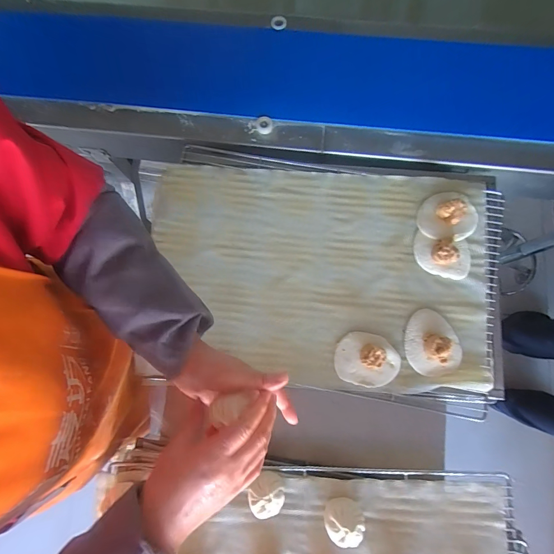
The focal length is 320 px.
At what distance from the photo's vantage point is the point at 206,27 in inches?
27.26

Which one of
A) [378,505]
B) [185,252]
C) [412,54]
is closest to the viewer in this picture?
[378,505]

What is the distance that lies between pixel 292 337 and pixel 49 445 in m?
0.360

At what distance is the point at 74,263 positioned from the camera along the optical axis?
325mm

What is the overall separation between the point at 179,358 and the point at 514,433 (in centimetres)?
174.4

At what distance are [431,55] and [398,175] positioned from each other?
1.052ft

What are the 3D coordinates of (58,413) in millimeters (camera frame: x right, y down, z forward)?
(-189, 118, 277)

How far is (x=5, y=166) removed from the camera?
23.5 cm

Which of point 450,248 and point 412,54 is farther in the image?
point 412,54

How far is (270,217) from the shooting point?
0.589 metres

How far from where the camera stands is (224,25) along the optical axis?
67.8cm

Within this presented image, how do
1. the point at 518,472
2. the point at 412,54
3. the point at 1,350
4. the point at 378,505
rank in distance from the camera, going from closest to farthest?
1. the point at 1,350
2. the point at 378,505
3. the point at 412,54
4. the point at 518,472

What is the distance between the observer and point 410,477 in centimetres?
47.2

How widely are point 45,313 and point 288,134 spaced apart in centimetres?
50.5

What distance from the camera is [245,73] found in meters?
0.817

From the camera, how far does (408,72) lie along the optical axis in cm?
73.7

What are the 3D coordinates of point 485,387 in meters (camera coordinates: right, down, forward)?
(0.335, 0.177, 0.515)

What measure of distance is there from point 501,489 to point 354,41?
0.854 m

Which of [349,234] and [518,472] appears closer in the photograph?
[349,234]

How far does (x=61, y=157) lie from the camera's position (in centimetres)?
30.9

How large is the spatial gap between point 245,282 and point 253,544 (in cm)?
39.3

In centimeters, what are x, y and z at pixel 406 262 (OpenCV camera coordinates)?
(22.8, -2.5, 56.3)
